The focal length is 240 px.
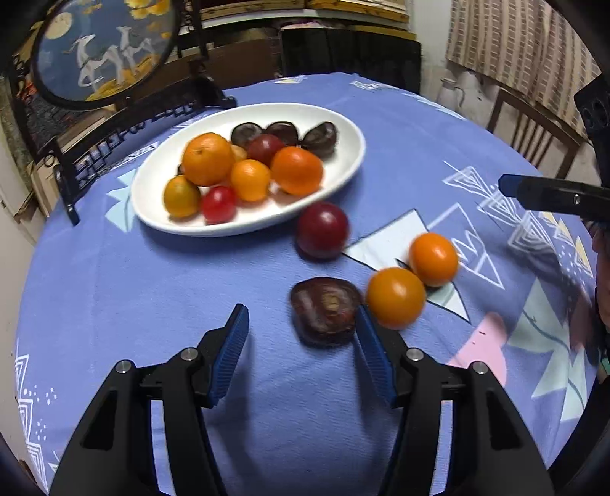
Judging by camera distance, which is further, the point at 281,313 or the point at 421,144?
the point at 421,144

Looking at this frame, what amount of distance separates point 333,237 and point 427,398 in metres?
0.114

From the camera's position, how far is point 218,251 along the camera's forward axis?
17.9 cm

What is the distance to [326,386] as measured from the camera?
11.6cm

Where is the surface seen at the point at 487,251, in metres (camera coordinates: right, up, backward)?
(0.172, 0.000, -0.167)

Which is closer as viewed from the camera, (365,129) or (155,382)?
(155,382)

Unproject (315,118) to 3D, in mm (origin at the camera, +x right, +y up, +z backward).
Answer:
(18, 176, -276)

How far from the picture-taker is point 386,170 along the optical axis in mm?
240

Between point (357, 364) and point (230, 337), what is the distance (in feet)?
0.252

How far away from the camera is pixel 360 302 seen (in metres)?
0.127

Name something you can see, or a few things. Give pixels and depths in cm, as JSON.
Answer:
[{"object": "white plate", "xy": [343, 126], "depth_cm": 24.5}, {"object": "dark fruit", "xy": [325, 311], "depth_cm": 12.3}]

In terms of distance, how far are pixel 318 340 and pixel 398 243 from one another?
10.5 cm

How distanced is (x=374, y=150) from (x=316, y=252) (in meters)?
0.189

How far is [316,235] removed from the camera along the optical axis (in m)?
0.151

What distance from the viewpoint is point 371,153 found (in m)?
0.263

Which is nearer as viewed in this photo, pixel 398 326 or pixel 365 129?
pixel 398 326

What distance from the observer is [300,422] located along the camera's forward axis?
10.4cm

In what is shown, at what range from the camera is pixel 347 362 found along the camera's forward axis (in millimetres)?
124
